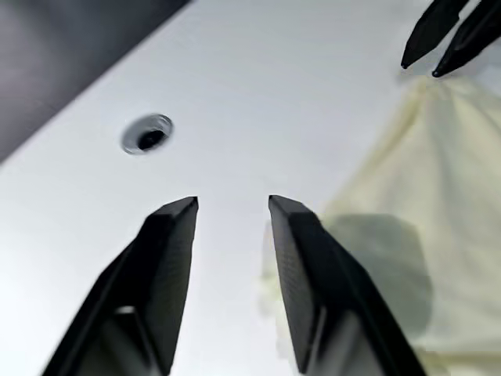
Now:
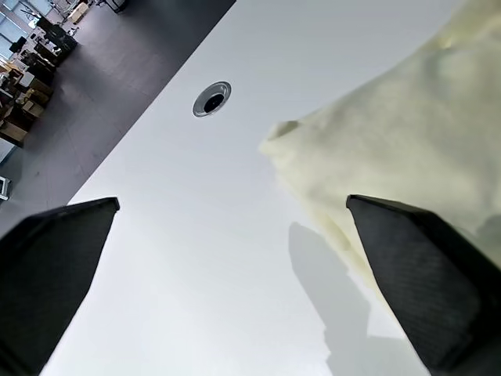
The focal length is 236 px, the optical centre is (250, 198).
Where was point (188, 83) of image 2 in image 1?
[110, 106]
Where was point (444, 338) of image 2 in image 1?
on the gripper
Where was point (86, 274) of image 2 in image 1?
on the gripper
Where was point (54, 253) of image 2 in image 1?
on the gripper
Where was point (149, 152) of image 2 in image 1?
[48, 193]
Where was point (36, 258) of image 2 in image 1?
on the gripper
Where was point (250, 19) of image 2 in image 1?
[190, 51]
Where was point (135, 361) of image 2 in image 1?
out of view
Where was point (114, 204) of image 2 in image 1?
on the gripper
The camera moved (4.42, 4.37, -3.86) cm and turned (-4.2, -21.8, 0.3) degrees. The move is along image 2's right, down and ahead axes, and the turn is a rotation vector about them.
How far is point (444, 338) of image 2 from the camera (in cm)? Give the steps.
Match in image 1: it moves with the camera, so can't triangulate
Estimated depth ≈ 5.1 cm
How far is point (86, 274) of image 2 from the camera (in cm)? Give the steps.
Match in image 1: it moves with the camera, so can't triangulate
Estimated depth ≈ 8.0 cm
